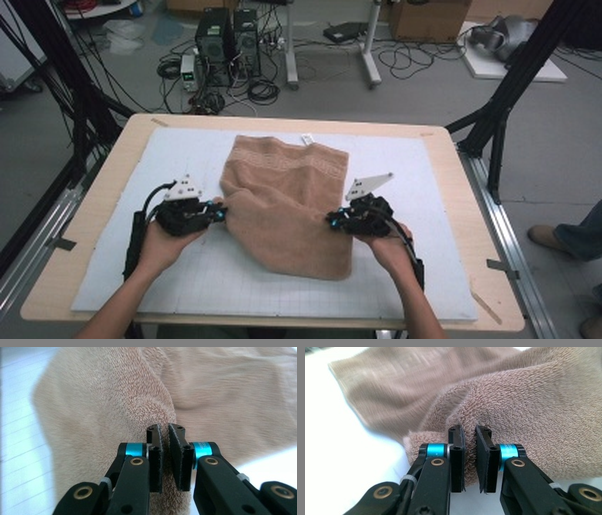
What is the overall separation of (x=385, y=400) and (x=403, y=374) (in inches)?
2.39

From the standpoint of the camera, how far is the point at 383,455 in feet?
0.569

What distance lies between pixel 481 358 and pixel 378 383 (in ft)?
0.567

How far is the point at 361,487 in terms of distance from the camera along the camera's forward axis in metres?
0.153

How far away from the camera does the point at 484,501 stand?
0.151 m

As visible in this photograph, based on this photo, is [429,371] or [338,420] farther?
[429,371]

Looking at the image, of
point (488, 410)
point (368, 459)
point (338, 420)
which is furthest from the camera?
point (338, 420)

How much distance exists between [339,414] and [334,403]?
26 millimetres

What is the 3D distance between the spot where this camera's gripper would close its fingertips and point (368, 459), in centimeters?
12.2

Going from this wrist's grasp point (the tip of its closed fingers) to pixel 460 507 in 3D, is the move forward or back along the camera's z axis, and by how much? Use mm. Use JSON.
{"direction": "forward", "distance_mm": 33}

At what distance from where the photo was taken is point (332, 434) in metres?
0.187

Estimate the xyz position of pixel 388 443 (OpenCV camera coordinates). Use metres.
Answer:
(-0.078, 0.015, 0.183)

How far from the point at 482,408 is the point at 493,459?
5.4cm

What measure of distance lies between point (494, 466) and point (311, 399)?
0.898 feet

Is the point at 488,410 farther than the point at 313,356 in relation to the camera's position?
No

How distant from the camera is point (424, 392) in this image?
22.6cm

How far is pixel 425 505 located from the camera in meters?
0.048

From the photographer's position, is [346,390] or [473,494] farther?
[346,390]

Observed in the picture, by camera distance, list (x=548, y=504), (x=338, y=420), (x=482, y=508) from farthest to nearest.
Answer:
(x=338, y=420) → (x=482, y=508) → (x=548, y=504)

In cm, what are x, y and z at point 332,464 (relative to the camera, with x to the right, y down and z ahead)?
(-13.3, 3.6, 16.6)

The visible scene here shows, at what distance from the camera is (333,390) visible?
0.230 meters

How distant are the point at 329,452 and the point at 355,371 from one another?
0.492 feet

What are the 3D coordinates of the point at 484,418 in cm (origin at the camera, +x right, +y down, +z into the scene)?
(2.4, -1.0, 12.1)

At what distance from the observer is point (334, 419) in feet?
0.655

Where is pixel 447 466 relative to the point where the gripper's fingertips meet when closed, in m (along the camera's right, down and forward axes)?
(-0.012, 0.008, -0.046)

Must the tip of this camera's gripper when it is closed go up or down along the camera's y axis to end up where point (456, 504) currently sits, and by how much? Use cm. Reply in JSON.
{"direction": "down", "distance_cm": 6.4}

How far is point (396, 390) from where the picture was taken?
221mm
